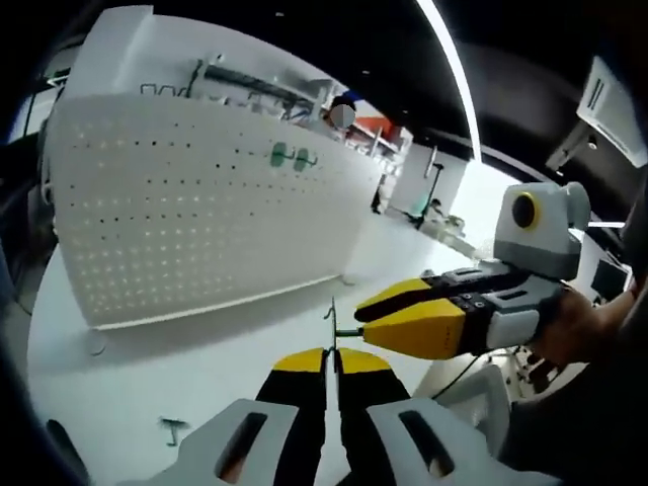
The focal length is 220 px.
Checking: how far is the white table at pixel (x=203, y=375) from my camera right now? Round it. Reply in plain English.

Roughly 25 cm.

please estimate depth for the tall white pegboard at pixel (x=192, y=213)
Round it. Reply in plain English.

It's about 28 cm away.

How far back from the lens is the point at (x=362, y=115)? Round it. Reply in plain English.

367 cm.

